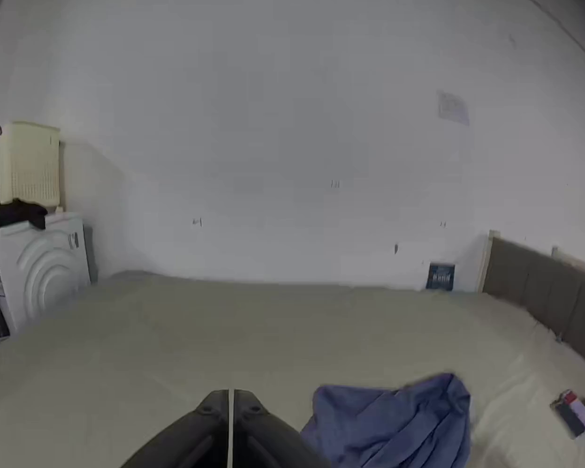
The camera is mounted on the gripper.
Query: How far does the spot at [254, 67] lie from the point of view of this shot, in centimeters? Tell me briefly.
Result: The range from the camera to the spot at [254, 67] is 113.4 cm.
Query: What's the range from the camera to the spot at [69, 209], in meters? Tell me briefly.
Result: The estimated depth of the spot at [69, 209] from the camera is 1.139 m.
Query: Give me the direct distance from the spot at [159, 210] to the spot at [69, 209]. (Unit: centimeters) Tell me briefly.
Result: The Euclidean distance from the spot at [159, 210] to the spot at [69, 209] measures 59.5 cm.
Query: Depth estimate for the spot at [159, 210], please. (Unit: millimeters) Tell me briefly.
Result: The spot at [159, 210] lies at roughly 1188 mm from the camera.
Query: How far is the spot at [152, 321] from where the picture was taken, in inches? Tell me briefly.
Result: The spot at [152, 321] sits 27.2 in from the camera.
